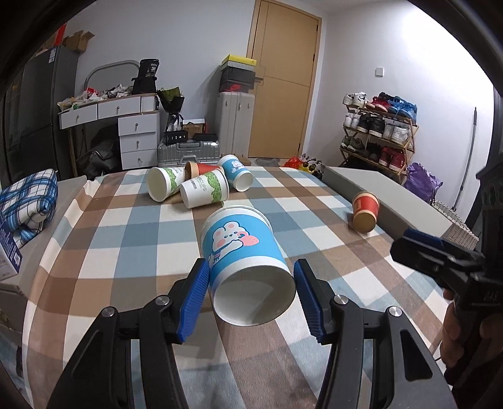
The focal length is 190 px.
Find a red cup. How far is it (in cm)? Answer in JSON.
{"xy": [365, 203], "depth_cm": 37.0}
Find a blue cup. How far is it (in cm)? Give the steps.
Location: (252, 286)
Endpoints: (210, 274), (281, 255)
Size in the image = √((281 - 210)² + (274 - 255)²) = 73 px
Physical size ≈ 4.4 cm
Distance = focal length × physical size / size in the image = 190 × 4.4 / 73 = 11.5 cm
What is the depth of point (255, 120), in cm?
200.8
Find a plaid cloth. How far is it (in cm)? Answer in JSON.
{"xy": [119, 249], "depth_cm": 24.4}
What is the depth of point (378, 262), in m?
0.29
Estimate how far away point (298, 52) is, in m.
1.65
